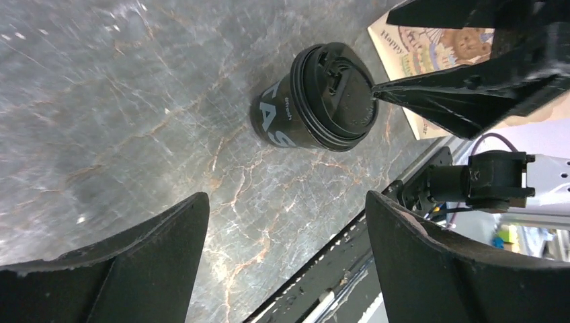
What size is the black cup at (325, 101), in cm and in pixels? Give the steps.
True size ≈ 10.5 cm
Opposite edges: (283, 147), (363, 62)
Size in the image = sqrt((363 - 283)^2 + (147 - 62)^2) = 117 px
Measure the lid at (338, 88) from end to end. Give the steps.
True size ≈ 7.7 cm
Opposite edges: (324, 45), (355, 137)
Size in the image = sqrt((355 - 324)^2 + (137 - 45)^2) = 97 px
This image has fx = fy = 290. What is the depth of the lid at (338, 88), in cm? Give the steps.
Distance = focal length * true size / size in the image = 290 * 7.7 / 97 = 23.0 cm
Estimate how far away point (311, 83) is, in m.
0.218
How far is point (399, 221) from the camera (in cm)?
10.4
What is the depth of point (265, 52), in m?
0.323
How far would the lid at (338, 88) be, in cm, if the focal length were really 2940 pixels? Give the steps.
Distance = focal length * true size / size in the image = 2940 * 7.7 / 97 = 233.4 cm
